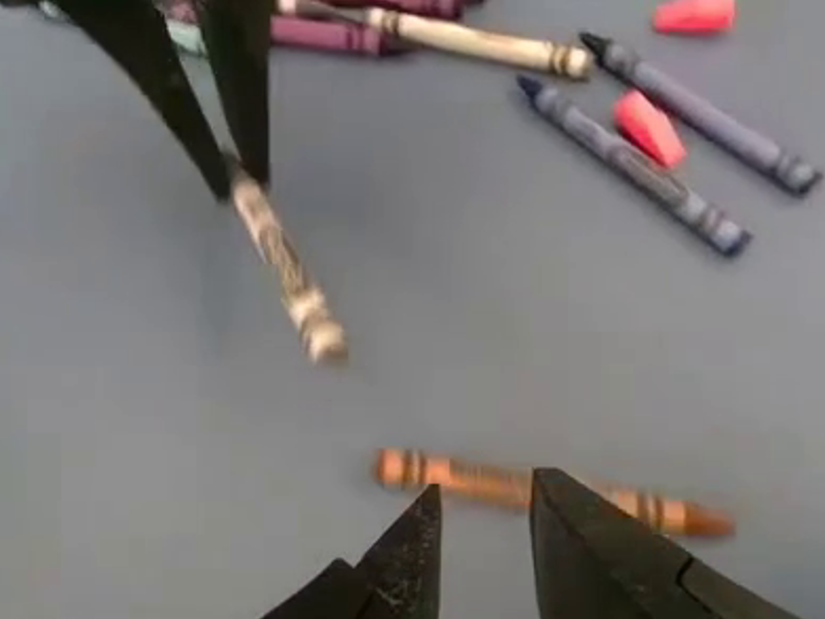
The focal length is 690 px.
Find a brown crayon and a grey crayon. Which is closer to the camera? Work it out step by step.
Brown crayon: at (406, 467), depth ≈ 18.4 cm
Grey crayon: at (621, 155), depth ≈ 21.2 cm
Depths: 18.4 < 21.2
Closer: brown crayon
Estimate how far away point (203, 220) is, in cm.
21.9
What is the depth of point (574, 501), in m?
0.090
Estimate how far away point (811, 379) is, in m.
0.190
